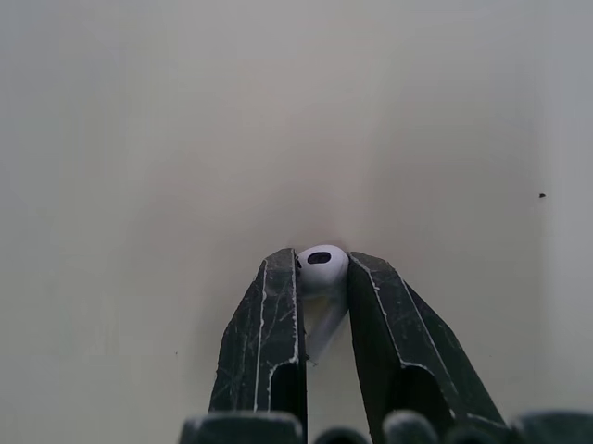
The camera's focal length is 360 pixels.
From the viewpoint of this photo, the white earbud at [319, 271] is 3.7 inches away.
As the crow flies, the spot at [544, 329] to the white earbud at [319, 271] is 2.3 inches.
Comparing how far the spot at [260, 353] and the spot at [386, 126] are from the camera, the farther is the spot at [386, 126].
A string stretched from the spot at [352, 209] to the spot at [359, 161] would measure 0.6 inches.
